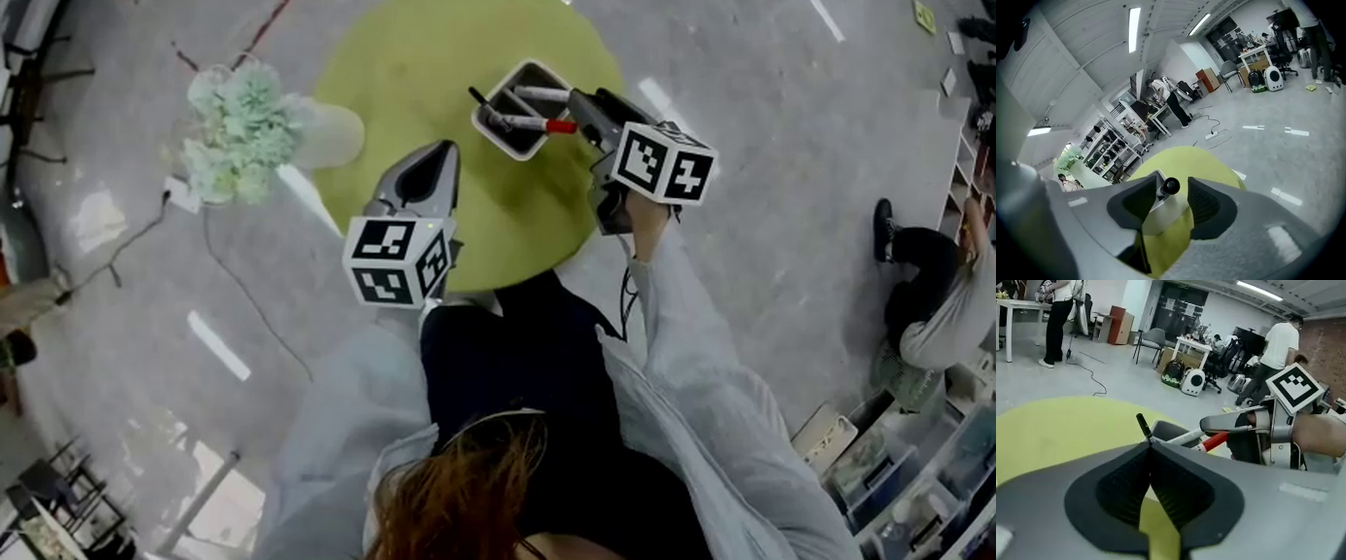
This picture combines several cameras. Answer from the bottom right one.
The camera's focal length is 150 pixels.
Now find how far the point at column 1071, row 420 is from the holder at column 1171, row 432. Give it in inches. It comes to 7.7 in.
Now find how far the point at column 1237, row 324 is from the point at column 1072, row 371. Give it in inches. It comes to 192.6 in.
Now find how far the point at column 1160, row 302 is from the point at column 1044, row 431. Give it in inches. It comes to 203.4 in.
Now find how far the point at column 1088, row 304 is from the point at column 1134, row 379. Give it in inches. It comes to 91.3 in.
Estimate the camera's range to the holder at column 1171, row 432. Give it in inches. The camera is 10.9 in from the holder at column 1171, row 432.
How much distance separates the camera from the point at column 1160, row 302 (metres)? It's 3.720 m away.
